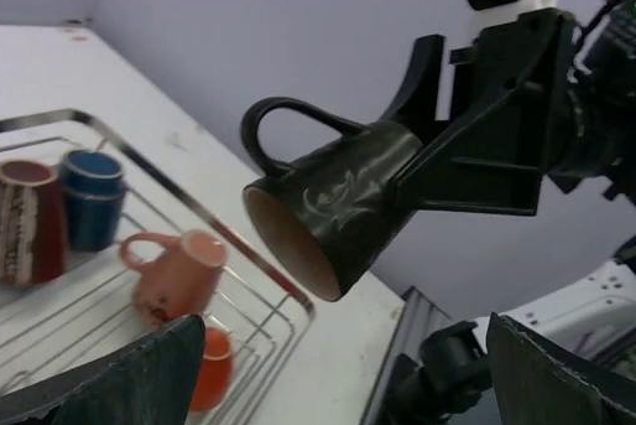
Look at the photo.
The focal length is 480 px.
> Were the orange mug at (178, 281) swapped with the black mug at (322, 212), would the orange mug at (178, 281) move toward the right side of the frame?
Yes
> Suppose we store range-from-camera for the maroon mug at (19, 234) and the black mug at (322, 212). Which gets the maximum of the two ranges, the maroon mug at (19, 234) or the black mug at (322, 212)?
The maroon mug
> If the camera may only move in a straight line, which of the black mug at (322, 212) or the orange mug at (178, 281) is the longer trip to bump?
The orange mug
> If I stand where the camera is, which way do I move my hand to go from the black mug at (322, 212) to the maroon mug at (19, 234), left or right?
Left
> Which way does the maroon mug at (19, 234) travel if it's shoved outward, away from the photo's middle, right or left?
Left
